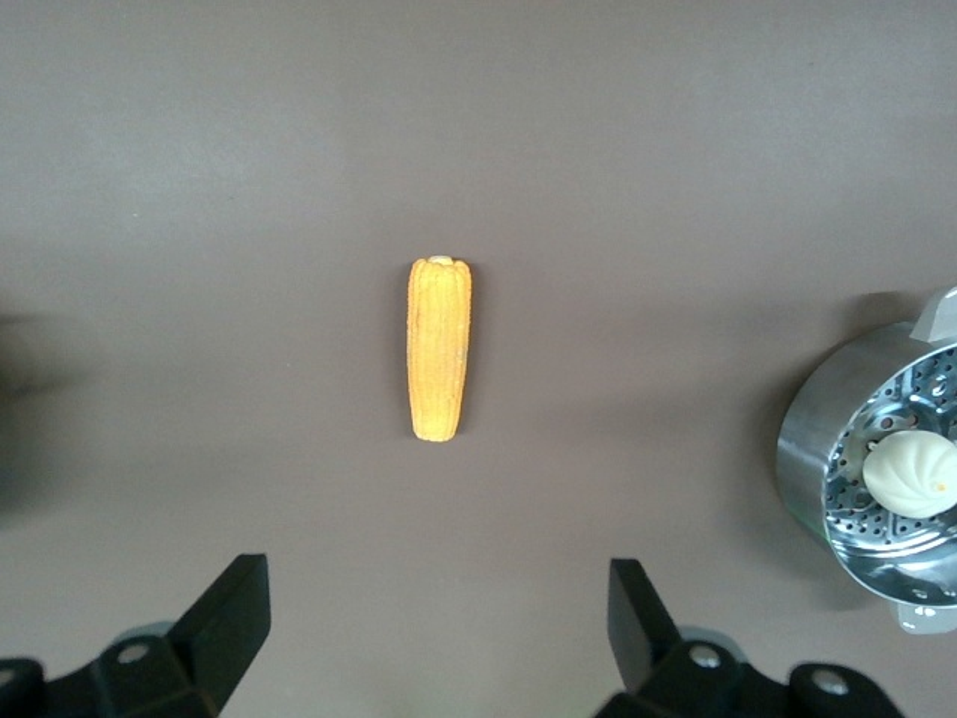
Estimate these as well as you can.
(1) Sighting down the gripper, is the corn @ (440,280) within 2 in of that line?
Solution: Nope
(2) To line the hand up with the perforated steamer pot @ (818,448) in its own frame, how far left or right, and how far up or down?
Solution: Shift 29.3 cm to the right and 4.8 cm down.
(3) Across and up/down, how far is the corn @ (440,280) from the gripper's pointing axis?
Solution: To center the corn @ (440,280) on the tool axis, the gripper moves 1.9 cm to the left and 8.9 cm up.
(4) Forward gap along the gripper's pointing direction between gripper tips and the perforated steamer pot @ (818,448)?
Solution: 30.6 cm more.
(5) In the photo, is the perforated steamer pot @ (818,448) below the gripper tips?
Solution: Nope.
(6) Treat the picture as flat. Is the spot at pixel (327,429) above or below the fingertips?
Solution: In the picture, the spot at pixel (327,429) is above the fingertips.
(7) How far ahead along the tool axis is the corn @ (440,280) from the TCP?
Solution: About 29.9 cm along the axis.
